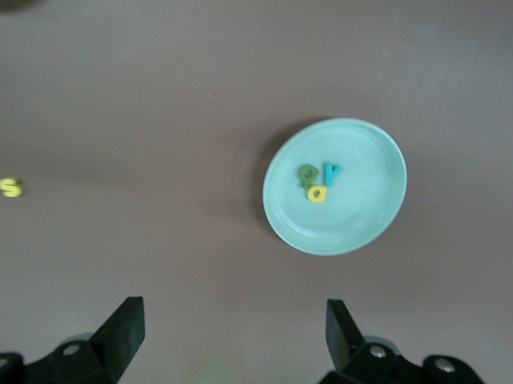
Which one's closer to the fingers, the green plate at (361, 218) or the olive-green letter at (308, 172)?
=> olive-green letter
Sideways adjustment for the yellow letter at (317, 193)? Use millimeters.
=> right: 97
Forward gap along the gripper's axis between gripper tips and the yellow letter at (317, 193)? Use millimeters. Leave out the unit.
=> 280
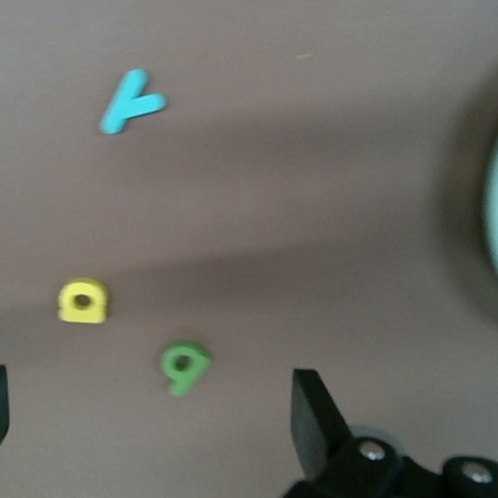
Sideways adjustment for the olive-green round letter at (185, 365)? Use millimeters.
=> right: 12
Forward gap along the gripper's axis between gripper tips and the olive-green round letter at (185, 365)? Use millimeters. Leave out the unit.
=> 124
